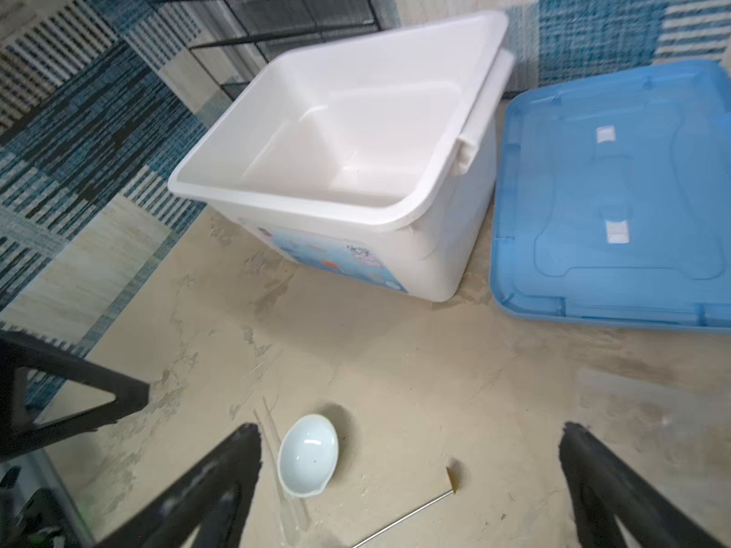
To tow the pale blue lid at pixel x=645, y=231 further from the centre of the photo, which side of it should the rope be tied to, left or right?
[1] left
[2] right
2
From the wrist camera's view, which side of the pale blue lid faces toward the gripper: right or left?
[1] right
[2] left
2
